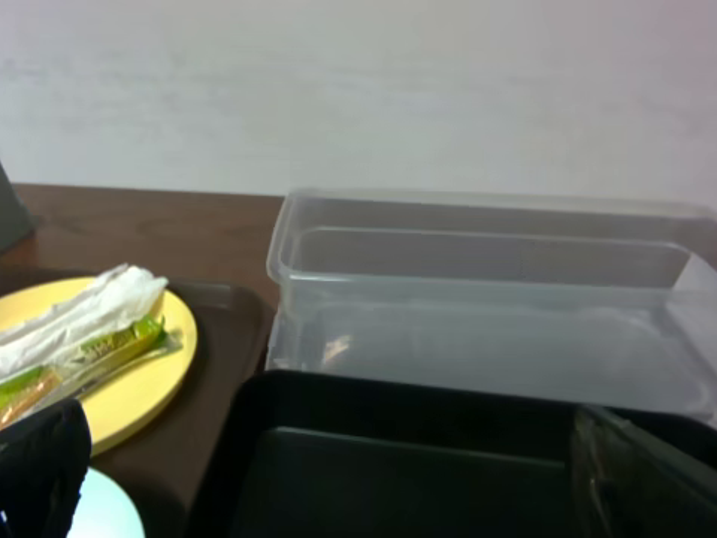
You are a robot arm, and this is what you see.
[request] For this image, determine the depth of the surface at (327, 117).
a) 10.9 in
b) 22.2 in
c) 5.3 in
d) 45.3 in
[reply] b) 22.2 in
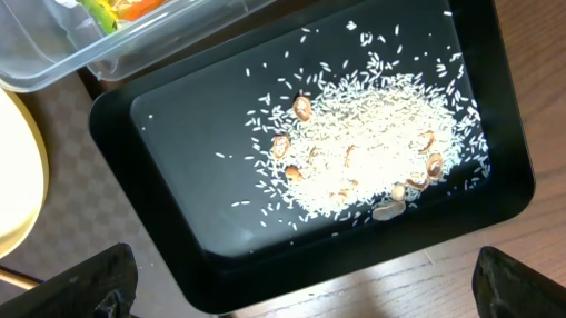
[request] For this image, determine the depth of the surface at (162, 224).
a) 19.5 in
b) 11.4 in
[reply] b) 11.4 in
